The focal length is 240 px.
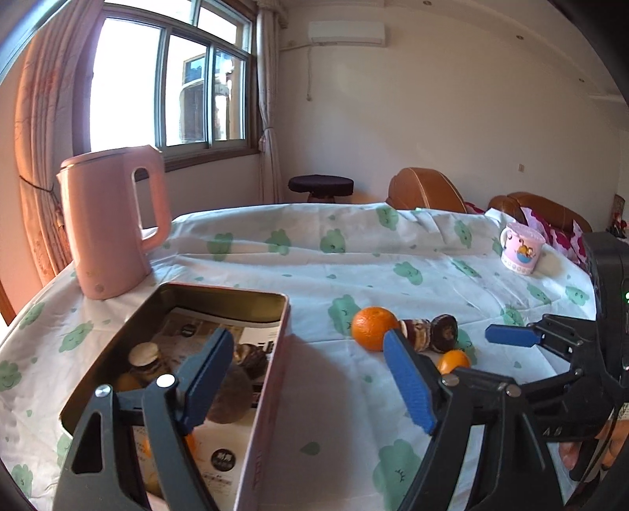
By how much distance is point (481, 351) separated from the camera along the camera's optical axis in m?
0.205

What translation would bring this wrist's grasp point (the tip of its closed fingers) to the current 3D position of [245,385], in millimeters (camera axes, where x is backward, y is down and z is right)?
(-21, 47, -43)

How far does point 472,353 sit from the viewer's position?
8.05 inches

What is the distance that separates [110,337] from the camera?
206 millimetres

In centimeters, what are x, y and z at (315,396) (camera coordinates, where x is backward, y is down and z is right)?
(-17.8, 10.5, 0.7)

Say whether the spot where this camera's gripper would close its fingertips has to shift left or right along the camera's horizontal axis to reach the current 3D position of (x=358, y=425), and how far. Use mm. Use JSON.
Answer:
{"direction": "right", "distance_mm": 39}

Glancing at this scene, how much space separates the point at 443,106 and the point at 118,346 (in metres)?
2.831

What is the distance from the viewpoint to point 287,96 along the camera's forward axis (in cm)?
207.6

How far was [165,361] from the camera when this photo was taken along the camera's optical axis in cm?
19.3

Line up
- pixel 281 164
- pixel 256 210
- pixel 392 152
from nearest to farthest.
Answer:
pixel 256 210
pixel 392 152
pixel 281 164

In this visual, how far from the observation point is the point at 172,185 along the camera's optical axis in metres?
1.208

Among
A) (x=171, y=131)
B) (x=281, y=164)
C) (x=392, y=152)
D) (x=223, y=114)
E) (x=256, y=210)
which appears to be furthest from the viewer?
(x=281, y=164)

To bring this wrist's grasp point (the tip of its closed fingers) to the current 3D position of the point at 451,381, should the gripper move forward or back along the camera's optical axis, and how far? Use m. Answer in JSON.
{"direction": "back", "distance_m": 0.063}

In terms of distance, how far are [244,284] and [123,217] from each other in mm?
213

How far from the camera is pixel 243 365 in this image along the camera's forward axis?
0.581 feet

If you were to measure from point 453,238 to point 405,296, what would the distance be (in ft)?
0.747

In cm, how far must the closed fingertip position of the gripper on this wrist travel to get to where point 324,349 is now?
10.4

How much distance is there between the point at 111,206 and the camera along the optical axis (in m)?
0.247

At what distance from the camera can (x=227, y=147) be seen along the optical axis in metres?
1.754

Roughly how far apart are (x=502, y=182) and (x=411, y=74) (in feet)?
5.085

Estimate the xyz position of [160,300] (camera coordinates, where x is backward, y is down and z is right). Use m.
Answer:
(-0.230, 0.035, -0.164)

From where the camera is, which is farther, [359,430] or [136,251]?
[136,251]

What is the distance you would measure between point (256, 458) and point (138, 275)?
332mm

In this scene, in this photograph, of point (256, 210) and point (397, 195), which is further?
point (397, 195)

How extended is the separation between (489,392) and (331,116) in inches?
102.82

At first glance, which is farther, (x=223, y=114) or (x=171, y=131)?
(x=223, y=114)

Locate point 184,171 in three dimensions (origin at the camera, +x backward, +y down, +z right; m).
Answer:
(-1.276, -0.608, -0.773)
